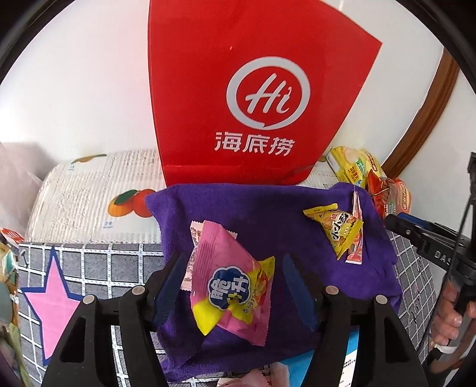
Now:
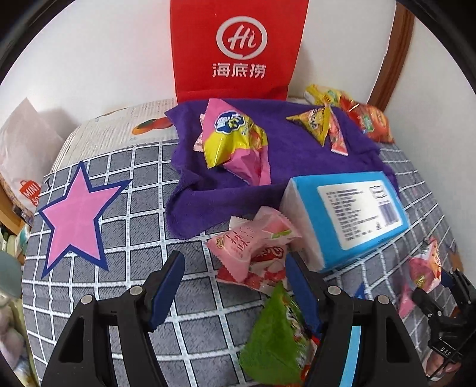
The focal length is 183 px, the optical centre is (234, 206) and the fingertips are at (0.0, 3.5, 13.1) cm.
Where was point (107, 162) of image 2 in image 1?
[80, 263]
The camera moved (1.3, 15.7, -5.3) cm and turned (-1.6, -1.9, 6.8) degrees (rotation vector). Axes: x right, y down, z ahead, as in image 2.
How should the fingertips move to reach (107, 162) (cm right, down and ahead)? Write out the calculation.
In image 1: (80, 263)
Lens distortion: too large to triangulate
Depth ~ 22.3 cm
Right of the camera ~ -19.3 cm
Down from the camera ~ -6.7 cm
Offset = (right, down, depth) - fingertips = (-19.3, -6.7, 22.3) - (0.0, 3.5, 13.1) = (-19.3, -10.2, 9.2) cm
If I closed now, would that point be between the fingertips? no
